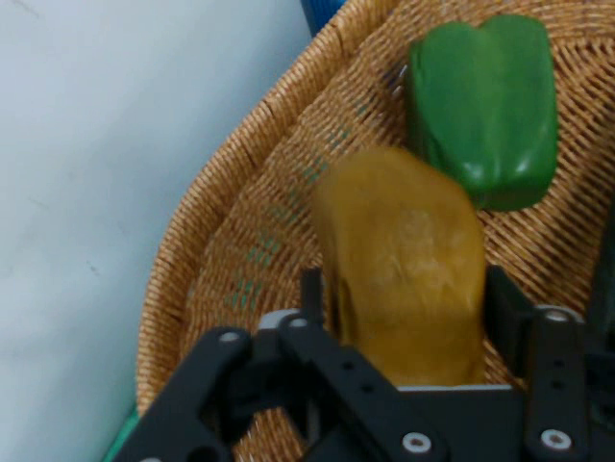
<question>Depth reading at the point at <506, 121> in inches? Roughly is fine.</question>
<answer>~10 inches.</answer>
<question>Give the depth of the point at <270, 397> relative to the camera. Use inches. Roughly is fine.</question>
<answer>~6 inches.</answer>
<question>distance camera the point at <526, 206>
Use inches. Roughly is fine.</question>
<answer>~11 inches.</answer>
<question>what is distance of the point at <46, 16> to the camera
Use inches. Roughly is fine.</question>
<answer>~12 inches.</answer>
